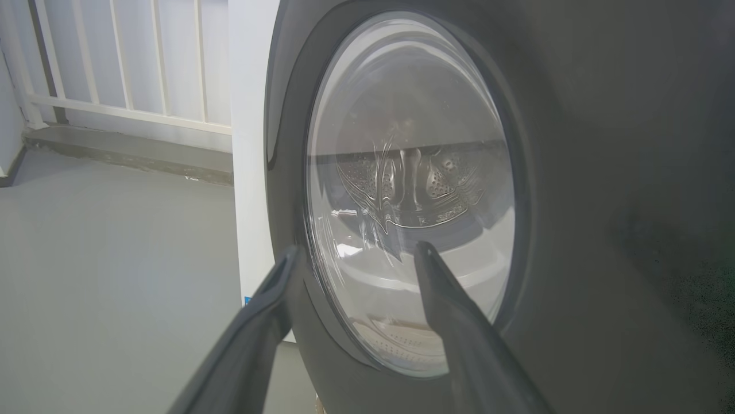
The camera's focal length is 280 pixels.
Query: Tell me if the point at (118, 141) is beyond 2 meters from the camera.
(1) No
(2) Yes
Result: (1)
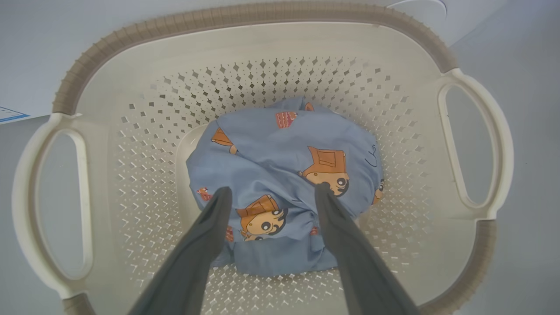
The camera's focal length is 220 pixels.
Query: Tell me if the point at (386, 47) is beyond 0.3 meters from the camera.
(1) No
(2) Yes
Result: (1)
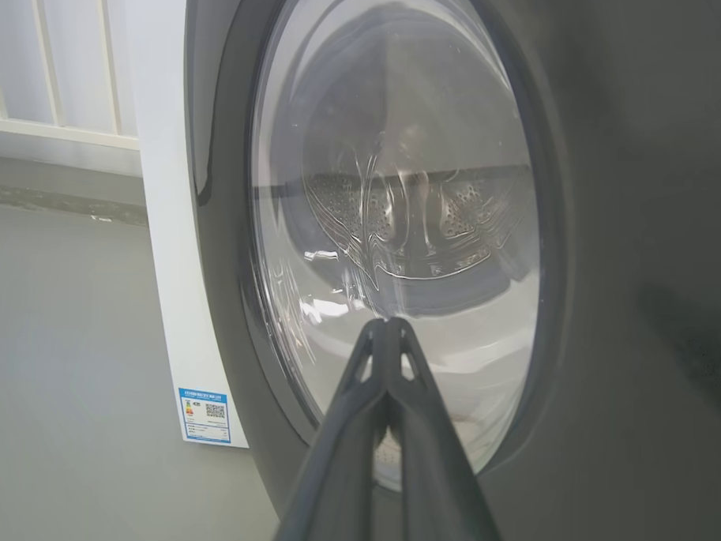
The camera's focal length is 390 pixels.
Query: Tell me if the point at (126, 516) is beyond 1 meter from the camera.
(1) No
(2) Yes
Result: (1)
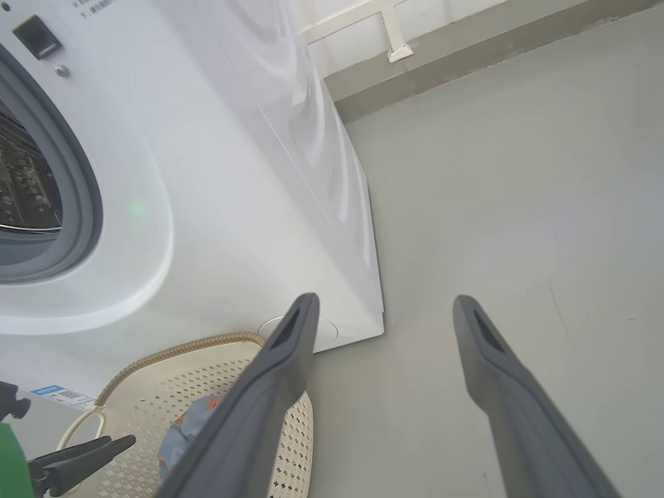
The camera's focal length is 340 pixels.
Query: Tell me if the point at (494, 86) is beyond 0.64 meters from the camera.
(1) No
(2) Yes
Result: (2)
